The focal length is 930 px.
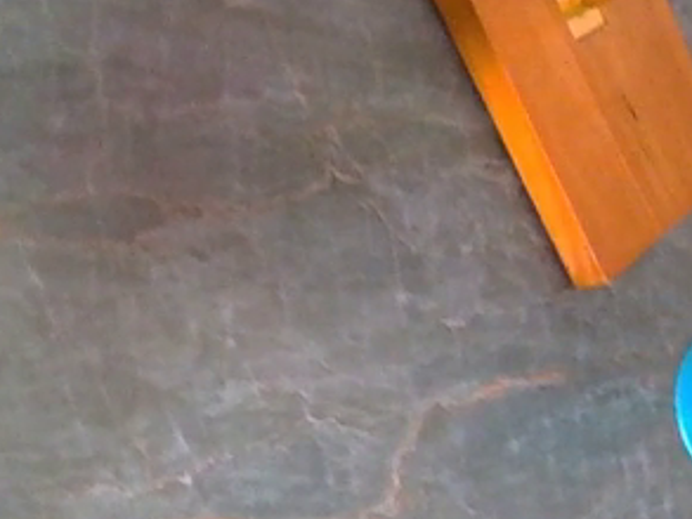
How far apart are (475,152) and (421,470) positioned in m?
0.13

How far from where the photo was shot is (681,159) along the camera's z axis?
1.410 ft

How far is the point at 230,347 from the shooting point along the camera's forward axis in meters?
0.31

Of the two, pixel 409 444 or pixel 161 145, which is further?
pixel 409 444

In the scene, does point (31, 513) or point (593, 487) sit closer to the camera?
point (31, 513)

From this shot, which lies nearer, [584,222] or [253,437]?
[253,437]

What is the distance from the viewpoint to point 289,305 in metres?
0.33

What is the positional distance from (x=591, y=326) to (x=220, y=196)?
0.596 feet

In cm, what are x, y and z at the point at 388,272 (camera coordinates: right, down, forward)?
(1.6, 0.5, 35.1)

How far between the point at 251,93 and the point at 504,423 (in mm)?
161

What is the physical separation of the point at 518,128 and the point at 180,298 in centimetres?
16.1

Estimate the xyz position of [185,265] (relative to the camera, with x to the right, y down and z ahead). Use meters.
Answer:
(-0.052, 0.002, 0.308)

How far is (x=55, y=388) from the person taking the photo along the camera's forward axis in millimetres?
278

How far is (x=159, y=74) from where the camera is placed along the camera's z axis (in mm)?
316

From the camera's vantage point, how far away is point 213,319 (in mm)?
309

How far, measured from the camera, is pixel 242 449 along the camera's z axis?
12.02 inches

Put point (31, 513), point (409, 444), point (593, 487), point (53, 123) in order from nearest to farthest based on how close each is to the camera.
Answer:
point (31, 513), point (53, 123), point (409, 444), point (593, 487)

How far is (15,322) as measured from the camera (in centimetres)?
27.5

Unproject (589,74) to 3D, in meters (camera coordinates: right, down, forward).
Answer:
(0.104, -0.079, 0.403)

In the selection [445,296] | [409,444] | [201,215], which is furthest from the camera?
[445,296]

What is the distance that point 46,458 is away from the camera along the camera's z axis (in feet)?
0.89

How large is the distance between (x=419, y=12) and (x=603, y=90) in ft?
0.29

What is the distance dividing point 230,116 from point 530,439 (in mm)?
175
